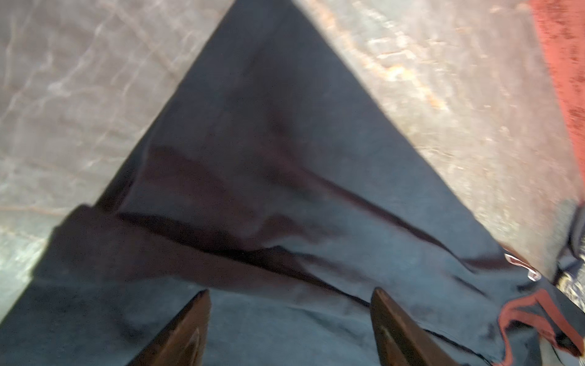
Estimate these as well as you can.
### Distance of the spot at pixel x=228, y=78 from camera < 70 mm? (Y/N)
N.

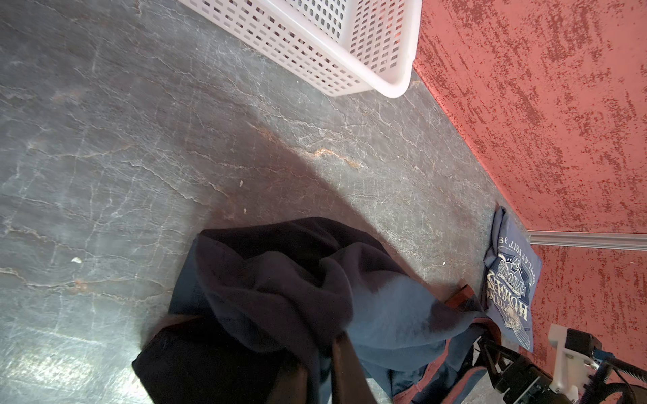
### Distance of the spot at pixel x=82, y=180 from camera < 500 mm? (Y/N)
Y.

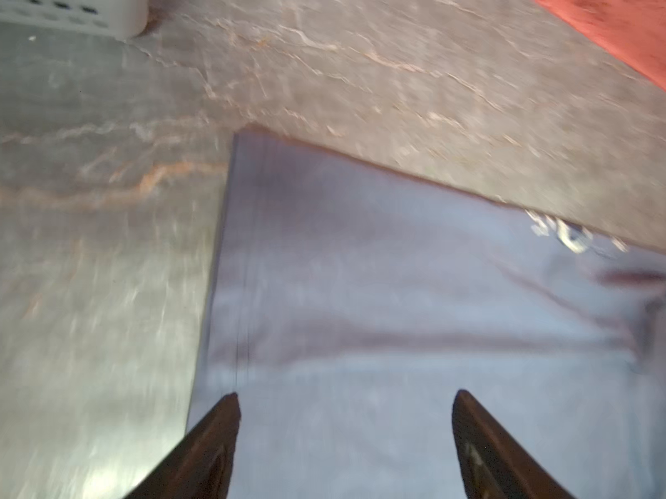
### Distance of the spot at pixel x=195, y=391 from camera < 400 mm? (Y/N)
Y.

